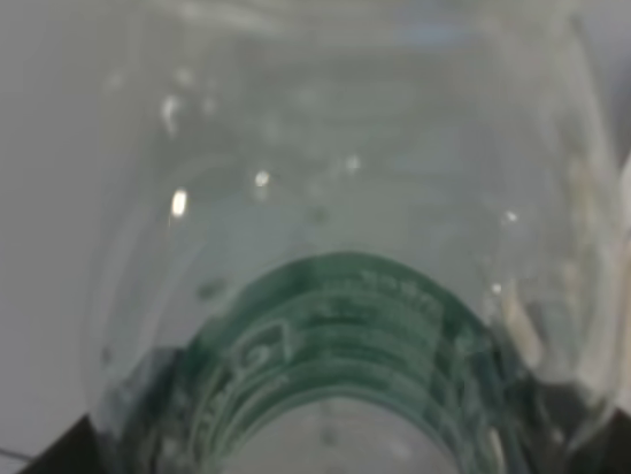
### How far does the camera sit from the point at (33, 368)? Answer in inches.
13.5 inches.

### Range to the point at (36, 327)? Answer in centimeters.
33.7 centimeters.

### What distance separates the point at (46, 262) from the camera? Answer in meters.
0.329 meters.

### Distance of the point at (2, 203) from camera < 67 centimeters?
Yes.

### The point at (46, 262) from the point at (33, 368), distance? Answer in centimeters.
5.5 centimeters.

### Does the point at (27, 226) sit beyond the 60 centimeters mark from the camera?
No.

